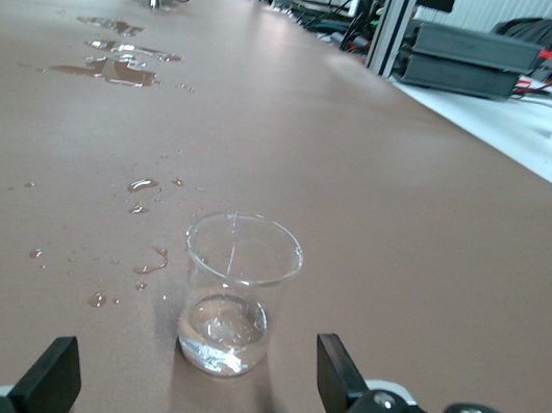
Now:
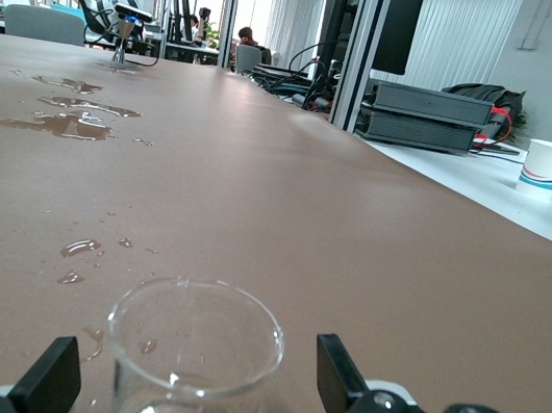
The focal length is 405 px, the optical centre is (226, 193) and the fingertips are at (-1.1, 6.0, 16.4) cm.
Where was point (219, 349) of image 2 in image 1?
[256, 264]
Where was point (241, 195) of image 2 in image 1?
[275, 140]
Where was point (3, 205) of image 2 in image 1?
[76, 148]
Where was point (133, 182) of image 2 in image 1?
[180, 127]
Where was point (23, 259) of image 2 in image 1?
[99, 193]
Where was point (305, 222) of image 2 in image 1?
[333, 167]
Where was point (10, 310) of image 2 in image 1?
[97, 231]
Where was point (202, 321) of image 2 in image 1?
[245, 244]
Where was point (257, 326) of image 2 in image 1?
[285, 247]
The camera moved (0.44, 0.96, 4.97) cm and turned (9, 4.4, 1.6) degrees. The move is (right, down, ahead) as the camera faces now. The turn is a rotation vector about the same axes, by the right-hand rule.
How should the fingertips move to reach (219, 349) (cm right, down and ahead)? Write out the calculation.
Same point in image 1: (256, 264)
Lens distortion: small, but the shift is too small to rely on once the turn is undone
Depth: about 19.7 cm
Right of the camera = (x - centre x) * depth / focal length = (219 - 226) * 19.7 / 405 = -0.3 cm
Down from the camera = (y - centre y) * depth / focal length = (349 - 193) * 19.7 / 405 = 7.6 cm
Offset = (right, down, depth) - fingertips = (-0.3, 7.6, 19.7) - (-1.1, 6.0, 16.4) = (0.8, 1.6, 3.3) cm
Would closing now pinch that exact spot? no
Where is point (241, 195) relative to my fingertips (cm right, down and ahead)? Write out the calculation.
Same point in image 1: (275, 140)
Lens distortion: small
With the camera's turn undone = (275, 140) rotated by (-9, -4.4, -1.6) degrees = (243, 203)
Shift in y = 203 - 195 = 8 px, too small to triangulate
Depth: about 39.3 cm
Right of the camera = (x - centre x) * depth / focal length = (241 - 226) * 39.3 / 405 = 1.5 cm
Down from the camera = (y - centre y) * depth / focal length = (195 - 193) * 39.3 / 405 = 0.2 cm
Offset = (right, down, depth) - fingertips = (1.5, 0.2, 39.3) - (-1.1, 6.0, 16.4) = (2.6, -5.8, 22.9) cm
Would closing now pinch that exact spot? no
